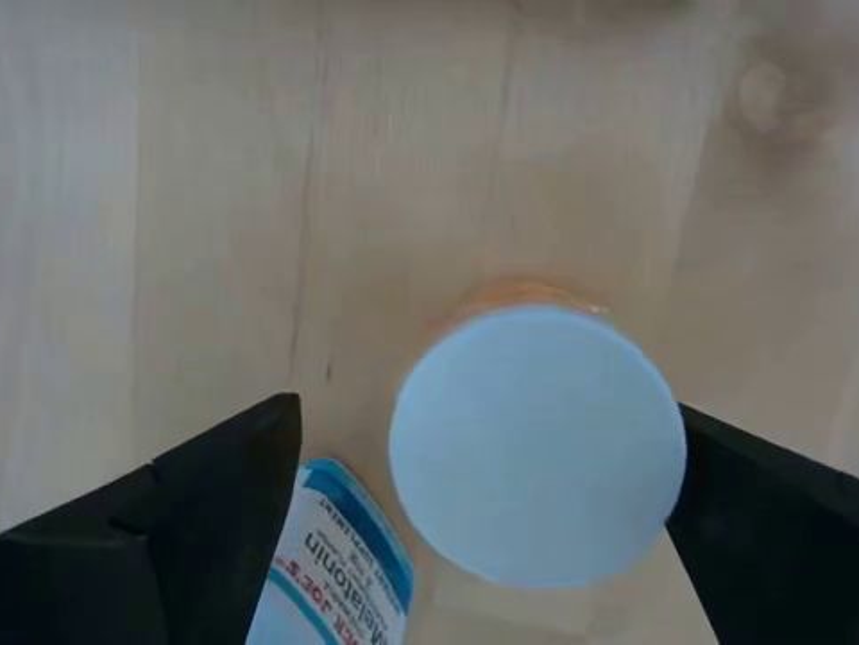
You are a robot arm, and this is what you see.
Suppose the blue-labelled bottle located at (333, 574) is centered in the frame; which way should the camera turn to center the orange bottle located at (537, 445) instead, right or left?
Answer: right
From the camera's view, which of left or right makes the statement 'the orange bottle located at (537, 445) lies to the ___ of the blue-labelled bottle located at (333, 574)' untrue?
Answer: left
